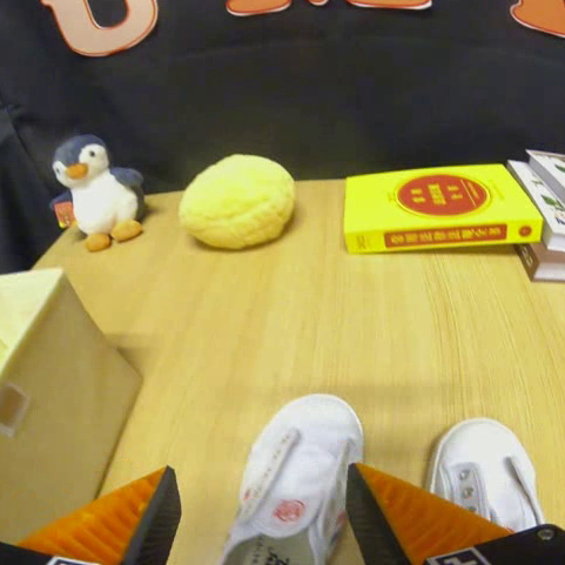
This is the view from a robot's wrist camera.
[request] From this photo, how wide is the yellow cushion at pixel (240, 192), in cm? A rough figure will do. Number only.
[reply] 16
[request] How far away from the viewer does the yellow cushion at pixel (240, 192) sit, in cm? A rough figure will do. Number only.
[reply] 48
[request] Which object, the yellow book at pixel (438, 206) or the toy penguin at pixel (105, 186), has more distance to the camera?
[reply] toy penguin
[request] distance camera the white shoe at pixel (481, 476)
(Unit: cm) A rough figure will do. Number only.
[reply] 22
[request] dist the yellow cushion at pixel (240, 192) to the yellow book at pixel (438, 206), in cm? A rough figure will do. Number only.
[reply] 26
